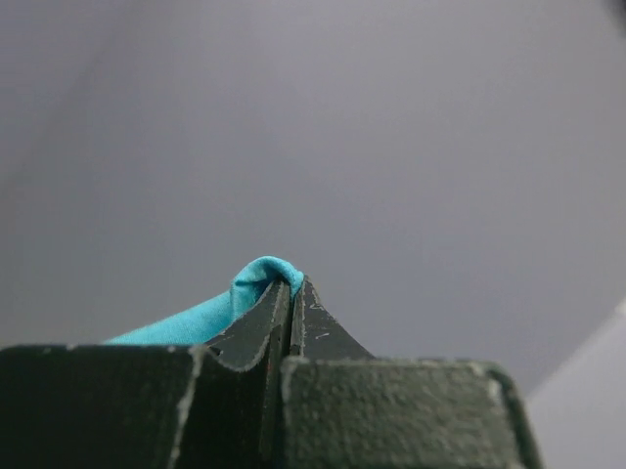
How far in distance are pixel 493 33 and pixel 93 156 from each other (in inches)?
29.02

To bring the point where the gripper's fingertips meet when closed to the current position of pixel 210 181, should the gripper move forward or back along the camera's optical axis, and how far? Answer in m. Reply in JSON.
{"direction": "forward", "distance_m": 0.531}

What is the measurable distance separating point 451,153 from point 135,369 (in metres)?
0.79

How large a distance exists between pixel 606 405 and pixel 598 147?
0.63 m

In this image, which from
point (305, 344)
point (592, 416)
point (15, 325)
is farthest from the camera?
point (592, 416)

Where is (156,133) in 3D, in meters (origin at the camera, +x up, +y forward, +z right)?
(0.176, 0.645, -0.264)

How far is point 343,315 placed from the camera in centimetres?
80.2

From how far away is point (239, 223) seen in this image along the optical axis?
71.1cm

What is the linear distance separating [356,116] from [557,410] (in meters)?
0.86

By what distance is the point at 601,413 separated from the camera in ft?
2.98

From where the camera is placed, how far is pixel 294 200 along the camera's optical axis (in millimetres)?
711

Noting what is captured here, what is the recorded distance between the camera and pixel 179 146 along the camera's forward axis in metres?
0.66

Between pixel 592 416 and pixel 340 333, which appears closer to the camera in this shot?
pixel 340 333

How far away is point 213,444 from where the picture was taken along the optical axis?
43mm

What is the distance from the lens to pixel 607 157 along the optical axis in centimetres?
78.4

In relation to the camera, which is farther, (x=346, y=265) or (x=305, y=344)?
(x=346, y=265)

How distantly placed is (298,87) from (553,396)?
3.177 ft

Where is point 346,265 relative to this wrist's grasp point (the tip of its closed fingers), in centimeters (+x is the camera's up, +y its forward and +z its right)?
(-3.9, 61.7, 7.6)

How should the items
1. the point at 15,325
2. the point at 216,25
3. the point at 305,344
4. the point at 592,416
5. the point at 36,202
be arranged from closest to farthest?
the point at 305,344 < the point at 216,25 < the point at 36,202 < the point at 15,325 < the point at 592,416

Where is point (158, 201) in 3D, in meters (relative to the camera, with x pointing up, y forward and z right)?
(0.063, 0.680, -0.272)

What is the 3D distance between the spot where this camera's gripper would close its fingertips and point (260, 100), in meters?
0.57

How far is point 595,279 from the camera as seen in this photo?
886 mm

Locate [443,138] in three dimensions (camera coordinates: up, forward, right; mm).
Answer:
(190, 735, 254)

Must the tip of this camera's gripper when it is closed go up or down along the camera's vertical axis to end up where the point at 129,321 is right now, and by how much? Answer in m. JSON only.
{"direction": "down", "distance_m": 0.149}

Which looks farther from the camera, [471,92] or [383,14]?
[471,92]

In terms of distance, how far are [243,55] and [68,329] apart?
60.6cm

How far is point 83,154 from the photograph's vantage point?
2.105 ft
